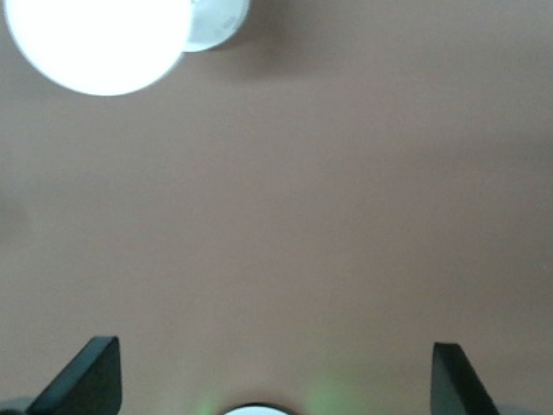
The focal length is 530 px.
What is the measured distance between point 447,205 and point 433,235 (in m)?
0.040

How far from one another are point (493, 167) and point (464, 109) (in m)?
0.075

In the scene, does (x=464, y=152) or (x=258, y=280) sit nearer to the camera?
(x=464, y=152)

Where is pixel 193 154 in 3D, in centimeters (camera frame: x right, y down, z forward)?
(-9.4, -6.1, 61.2)

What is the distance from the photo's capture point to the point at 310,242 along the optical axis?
0.635 metres

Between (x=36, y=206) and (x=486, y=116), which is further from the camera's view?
(x=36, y=206)

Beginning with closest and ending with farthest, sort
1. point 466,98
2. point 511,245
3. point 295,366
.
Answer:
point 466,98
point 511,245
point 295,366

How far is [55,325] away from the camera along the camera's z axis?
72.8cm

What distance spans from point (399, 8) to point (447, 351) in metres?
0.461

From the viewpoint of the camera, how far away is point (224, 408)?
74.7 centimetres

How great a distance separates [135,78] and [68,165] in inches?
12.46

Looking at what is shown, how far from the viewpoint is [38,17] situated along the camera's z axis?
34.6 cm

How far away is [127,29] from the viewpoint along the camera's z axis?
34.9 centimetres

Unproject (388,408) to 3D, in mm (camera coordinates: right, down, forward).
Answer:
(151, 268, 715)

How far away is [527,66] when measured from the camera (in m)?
0.530

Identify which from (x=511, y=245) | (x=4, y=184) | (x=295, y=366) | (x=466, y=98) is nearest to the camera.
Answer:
(x=466, y=98)

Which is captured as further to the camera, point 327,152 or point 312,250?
point 312,250

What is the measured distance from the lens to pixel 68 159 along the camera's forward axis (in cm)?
63.4

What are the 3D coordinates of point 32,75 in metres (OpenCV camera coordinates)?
(-0.273, -0.149, 0.601)

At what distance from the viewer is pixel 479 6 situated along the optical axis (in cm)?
51.4

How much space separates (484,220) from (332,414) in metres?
0.337

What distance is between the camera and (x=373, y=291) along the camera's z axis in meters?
0.651

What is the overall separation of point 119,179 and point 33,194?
0.367 feet
